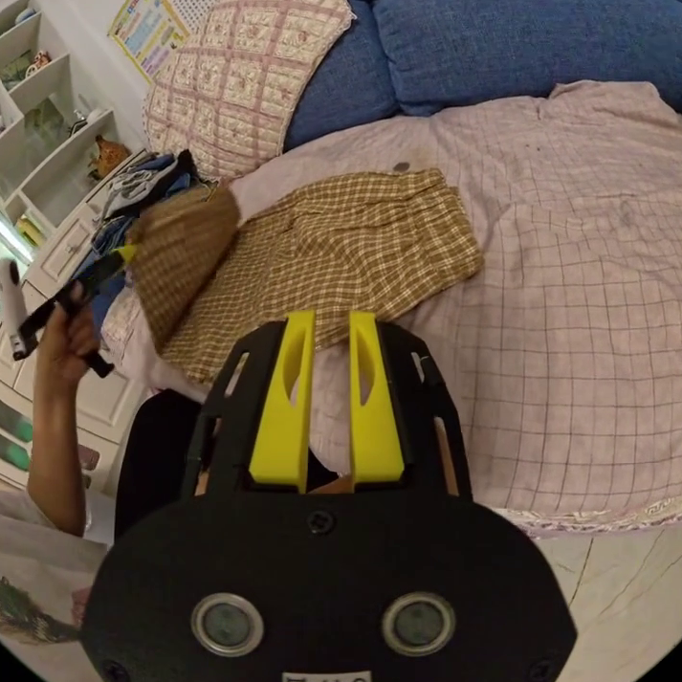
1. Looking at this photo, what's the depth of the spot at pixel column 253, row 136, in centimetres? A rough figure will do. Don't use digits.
Fifty-eight centimetres.
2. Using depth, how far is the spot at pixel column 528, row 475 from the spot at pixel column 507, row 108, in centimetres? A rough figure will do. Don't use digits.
Fifty-seven centimetres.
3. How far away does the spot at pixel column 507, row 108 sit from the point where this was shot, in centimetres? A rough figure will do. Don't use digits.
Thirty-two centimetres.
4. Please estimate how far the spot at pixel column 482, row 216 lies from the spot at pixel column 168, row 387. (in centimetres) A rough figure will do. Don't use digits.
Forty-eight centimetres.
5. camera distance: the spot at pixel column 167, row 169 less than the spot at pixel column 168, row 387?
No.
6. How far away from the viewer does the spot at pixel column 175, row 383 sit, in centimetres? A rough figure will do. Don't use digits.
Thirty-six centimetres.
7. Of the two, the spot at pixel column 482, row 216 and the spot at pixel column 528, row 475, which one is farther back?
The spot at pixel column 482, row 216.
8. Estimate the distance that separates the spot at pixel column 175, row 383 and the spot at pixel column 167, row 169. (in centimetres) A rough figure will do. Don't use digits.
Seventy-six centimetres.
